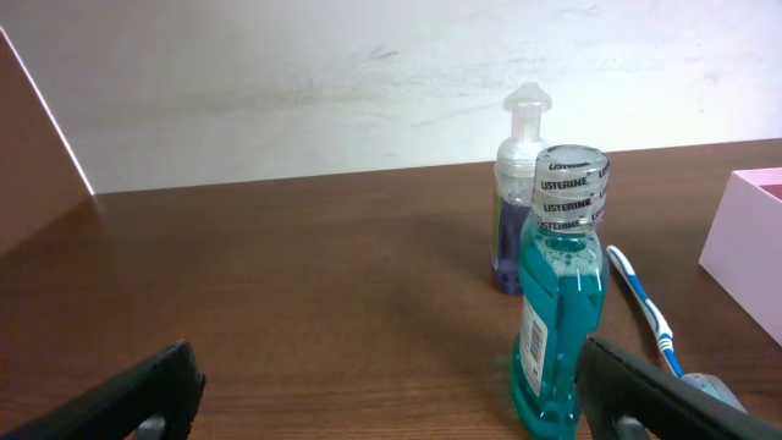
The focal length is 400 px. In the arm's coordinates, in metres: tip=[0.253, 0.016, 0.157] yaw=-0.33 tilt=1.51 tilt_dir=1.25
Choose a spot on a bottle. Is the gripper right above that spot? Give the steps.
Bottle: at (563, 262)
Where the gripper would land: below the picture
Error right in the picture: about 0.077 m
Error up in the picture: about 0.084 m
Picture right, in the arm's axes = (cos(yaw), sin(yaw)) = (cos(-0.33), sin(-0.33)) = (0.946, -0.324)
Picture up, in the arm's axes = (-sin(yaw), cos(yaw)) = (0.324, 0.946)
Move = error right * picture right + error up * picture up = 0.077 * (0.946, -0.324) + 0.084 * (0.324, 0.946) = (0.100, 0.055) m
Goal = tip + move = (0.253, 0.016) + (0.100, 0.055) = (0.353, 0.071) m
Length of the move = sqrt(0.100^2 + 0.055^2) = 0.114 m
Lined up (within 0.02 m)? 0.114 >= 0.02, so no
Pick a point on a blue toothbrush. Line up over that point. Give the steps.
Blue toothbrush: at (657, 324)
Where the gripper would land: below the picture
Error right in the picture: about 0.187 m
Error up in the picture: about 0.152 m
Picture right, in the arm's axes = (cos(yaw), sin(yaw)) = (cos(-0.33), sin(-0.33)) = (0.946, -0.324)
Picture up, in the arm's axes = (-sin(yaw), cos(yaw)) = (0.324, 0.946)
Move = error right * picture right + error up * picture up = 0.187 * (0.946, -0.324) + 0.152 * (0.324, 0.946) = (0.226, 0.083) m
Goal = tip + move = (0.253, 0.016) + (0.226, 0.083) = (0.479, 0.099) m
Length of the move = sqrt(0.226^2 + 0.083^2) = 0.241 m
Lined up to begin with (within 0.02 m)? 0.241 >= 0.02, so no
